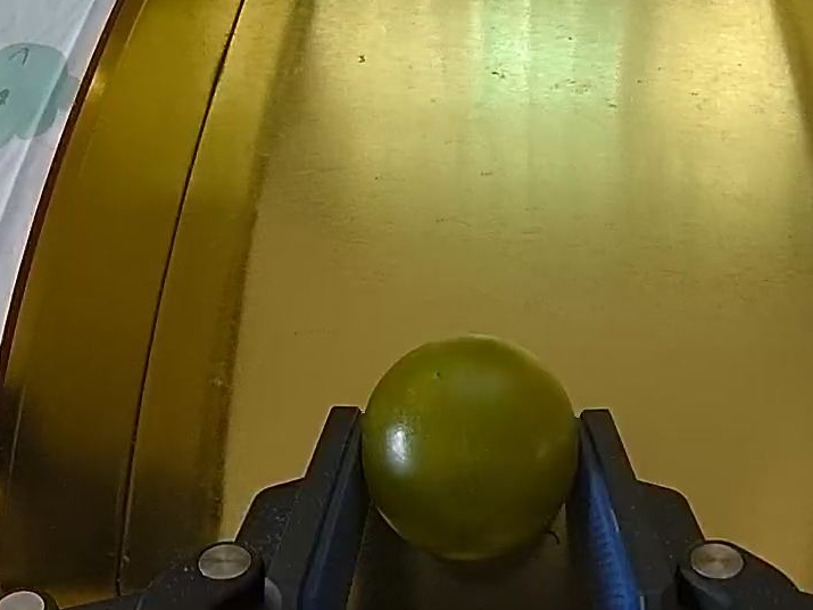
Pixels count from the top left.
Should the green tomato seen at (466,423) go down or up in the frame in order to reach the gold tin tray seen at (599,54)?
up

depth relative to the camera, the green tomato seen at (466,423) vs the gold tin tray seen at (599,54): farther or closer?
closer

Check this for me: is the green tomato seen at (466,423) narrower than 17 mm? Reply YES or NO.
NO

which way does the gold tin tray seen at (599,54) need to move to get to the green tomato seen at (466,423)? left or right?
left

